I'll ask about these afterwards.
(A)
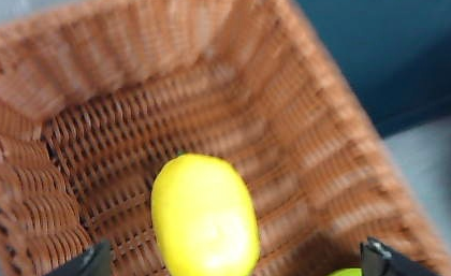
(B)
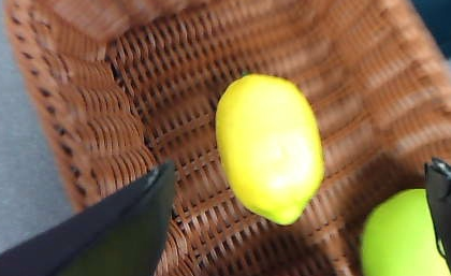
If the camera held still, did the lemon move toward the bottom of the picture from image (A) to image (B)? no
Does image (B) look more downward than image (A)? yes
